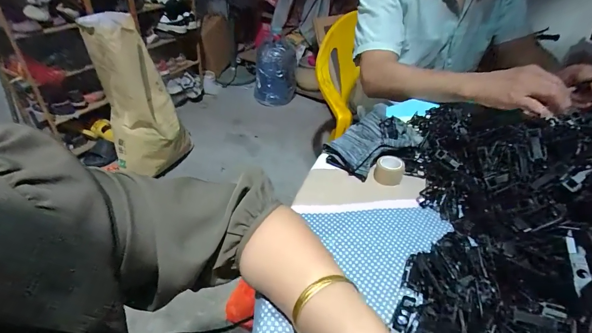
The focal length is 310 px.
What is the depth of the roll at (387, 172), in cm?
42.2
